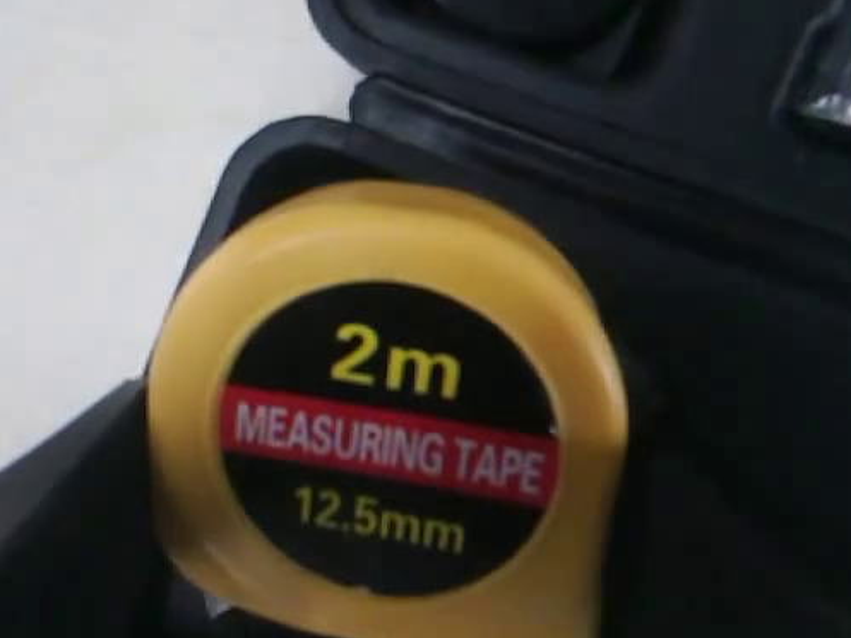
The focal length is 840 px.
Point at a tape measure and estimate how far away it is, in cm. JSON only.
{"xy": [391, 423], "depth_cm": 9.9}
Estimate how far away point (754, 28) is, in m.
0.120
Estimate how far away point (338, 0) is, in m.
0.131
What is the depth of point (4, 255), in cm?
16.9
